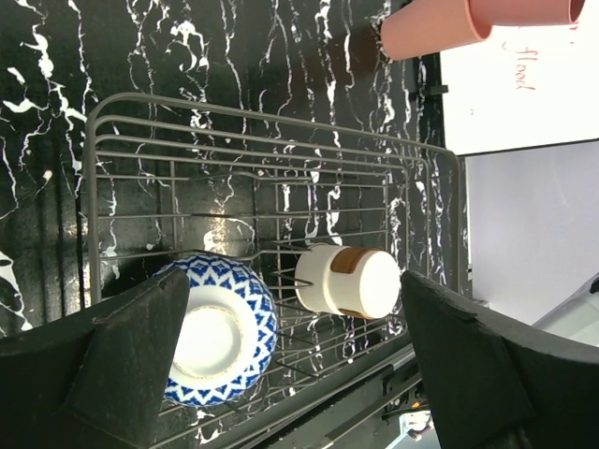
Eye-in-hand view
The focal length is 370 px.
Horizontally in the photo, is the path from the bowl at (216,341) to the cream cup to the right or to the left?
Right.

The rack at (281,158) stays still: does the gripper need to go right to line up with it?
Nope.

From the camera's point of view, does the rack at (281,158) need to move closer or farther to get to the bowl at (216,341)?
Closer.

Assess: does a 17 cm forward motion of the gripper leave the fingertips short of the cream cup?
Nope.

